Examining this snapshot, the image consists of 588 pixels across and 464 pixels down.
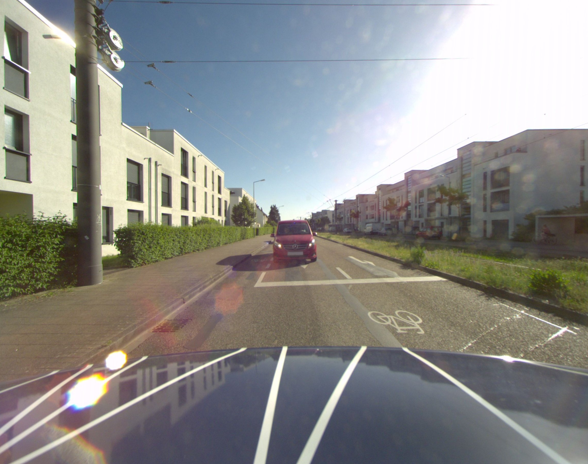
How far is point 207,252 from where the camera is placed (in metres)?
14.4

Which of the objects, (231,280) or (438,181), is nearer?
(231,280)

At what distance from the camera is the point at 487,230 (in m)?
30.8

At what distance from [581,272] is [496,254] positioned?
6682 mm

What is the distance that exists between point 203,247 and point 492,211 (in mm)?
34417

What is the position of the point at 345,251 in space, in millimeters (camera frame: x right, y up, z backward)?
(3267, -1256, -15284)

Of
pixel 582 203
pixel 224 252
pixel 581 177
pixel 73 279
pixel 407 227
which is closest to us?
pixel 73 279

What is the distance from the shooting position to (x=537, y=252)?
50.5 feet

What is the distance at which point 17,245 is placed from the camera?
4.44 m

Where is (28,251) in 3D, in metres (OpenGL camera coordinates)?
(-5.53, -0.41, -4.64)

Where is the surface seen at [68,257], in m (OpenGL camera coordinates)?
(-5.72, -0.64, -5.67)

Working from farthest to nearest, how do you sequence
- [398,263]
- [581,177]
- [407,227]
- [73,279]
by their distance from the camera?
1. [407,227]
2. [581,177]
3. [398,263]
4. [73,279]

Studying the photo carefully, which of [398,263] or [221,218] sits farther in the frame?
[221,218]

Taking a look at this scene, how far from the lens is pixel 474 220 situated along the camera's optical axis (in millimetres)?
32859

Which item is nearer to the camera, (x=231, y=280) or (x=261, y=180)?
(x=231, y=280)

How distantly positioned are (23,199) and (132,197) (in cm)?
574

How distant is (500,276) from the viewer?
673 centimetres

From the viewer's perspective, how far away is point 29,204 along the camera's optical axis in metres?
7.73

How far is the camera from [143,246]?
8495 millimetres

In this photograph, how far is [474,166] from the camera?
32797 millimetres

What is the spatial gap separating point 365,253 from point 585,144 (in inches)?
1321

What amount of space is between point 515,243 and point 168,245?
2873 cm

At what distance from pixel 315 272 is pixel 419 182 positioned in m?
47.9
